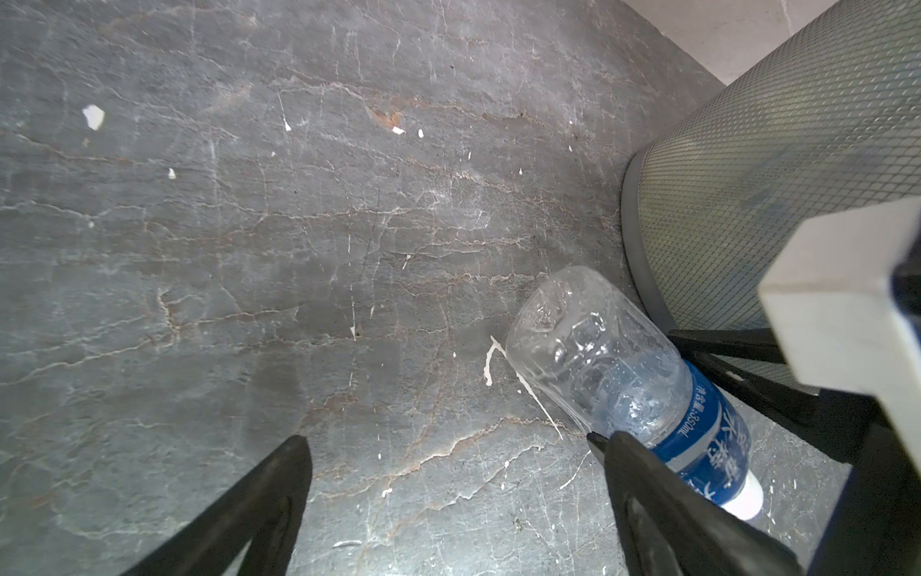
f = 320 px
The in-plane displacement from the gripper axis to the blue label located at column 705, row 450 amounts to 4.4 inches right and 1.7 inches down.
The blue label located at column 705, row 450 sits 5.7 inches from the camera.
